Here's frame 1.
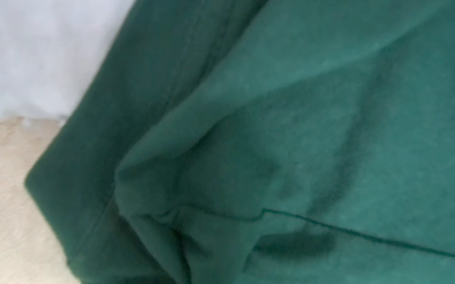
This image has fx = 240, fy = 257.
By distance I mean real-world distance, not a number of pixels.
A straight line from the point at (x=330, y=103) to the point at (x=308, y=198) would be 2.9 cm long.
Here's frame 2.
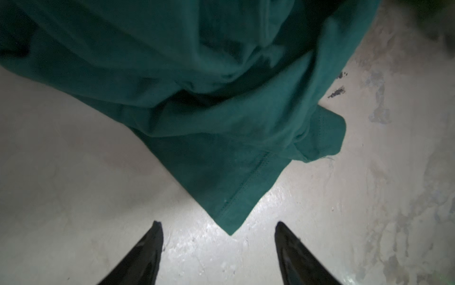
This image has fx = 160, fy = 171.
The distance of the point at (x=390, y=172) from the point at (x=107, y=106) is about 29.8 cm.
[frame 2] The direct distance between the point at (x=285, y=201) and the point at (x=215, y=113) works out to 11.8 cm.
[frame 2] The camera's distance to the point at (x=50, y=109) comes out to 11.6 cm.
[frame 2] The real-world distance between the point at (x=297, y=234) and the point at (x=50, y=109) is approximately 23.6 cm.
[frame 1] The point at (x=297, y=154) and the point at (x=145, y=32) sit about 6.1 cm from each other.
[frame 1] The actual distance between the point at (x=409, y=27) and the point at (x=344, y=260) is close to 7.0 cm.
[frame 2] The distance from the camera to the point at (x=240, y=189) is 14.6 cm.
